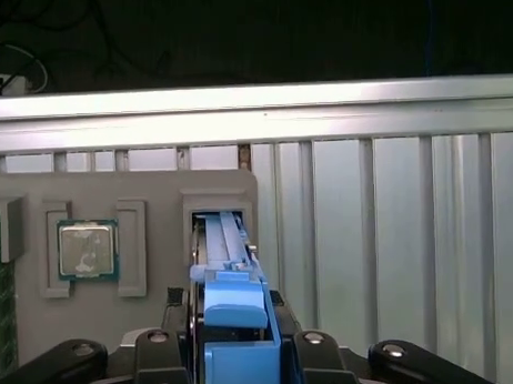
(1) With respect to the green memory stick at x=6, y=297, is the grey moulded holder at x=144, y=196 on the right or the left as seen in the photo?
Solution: Right.
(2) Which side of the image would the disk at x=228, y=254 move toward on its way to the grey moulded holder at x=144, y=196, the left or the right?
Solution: Left.
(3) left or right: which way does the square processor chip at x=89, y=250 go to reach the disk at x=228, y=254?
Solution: Right.
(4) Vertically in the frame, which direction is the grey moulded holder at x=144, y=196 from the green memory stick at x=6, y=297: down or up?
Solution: Up.
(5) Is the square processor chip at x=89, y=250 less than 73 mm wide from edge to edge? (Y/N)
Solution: Y.
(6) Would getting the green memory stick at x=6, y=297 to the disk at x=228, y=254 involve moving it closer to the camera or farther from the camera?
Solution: Closer.
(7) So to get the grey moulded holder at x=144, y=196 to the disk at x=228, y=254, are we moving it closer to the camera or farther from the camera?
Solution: Closer.
